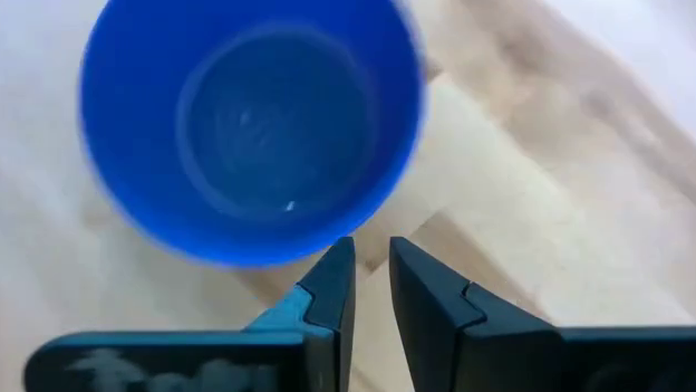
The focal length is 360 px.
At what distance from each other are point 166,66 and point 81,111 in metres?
0.038

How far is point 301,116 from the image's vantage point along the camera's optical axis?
0.522 ft

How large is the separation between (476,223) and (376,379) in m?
0.081

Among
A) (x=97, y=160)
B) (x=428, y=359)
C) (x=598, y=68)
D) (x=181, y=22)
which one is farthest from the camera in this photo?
(x=598, y=68)

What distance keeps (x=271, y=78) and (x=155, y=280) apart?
4.19 inches

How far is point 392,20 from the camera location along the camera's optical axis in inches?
5.06

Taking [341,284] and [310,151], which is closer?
[341,284]

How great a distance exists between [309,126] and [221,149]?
40mm

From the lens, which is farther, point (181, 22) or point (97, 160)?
point (181, 22)

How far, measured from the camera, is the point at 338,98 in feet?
0.519

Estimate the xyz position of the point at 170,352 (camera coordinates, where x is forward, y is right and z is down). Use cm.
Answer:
(3.3, -1.6, 1.4)

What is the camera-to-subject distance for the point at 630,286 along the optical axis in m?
0.157

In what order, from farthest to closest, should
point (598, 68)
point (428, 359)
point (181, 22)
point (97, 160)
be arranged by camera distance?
point (598, 68)
point (181, 22)
point (97, 160)
point (428, 359)

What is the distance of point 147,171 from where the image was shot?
138 millimetres

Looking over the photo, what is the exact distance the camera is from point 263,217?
0.157 metres

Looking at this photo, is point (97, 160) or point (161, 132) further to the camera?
point (161, 132)

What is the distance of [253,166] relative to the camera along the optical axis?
0.159m

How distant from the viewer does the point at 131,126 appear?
137mm

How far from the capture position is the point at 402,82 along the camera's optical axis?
0.134 m

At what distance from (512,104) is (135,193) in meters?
0.158

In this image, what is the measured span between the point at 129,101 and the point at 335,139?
81 millimetres

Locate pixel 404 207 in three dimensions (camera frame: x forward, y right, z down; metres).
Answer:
(0.163, 0.025, 0.005)

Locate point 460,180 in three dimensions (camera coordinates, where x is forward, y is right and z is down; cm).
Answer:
(16.3, 5.0, -0.7)
